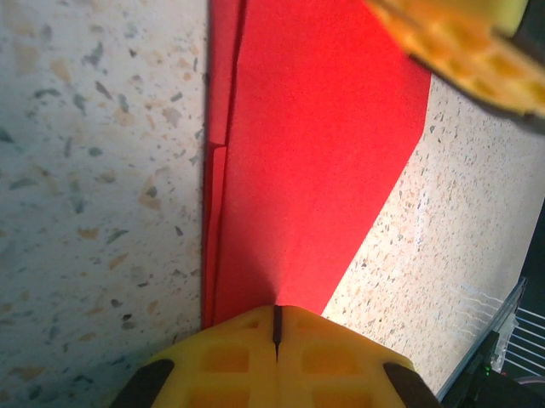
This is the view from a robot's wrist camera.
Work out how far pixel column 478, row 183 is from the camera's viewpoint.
21.4cm
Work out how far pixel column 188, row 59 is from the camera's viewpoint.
5.9cm
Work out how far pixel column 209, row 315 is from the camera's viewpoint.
7.8cm
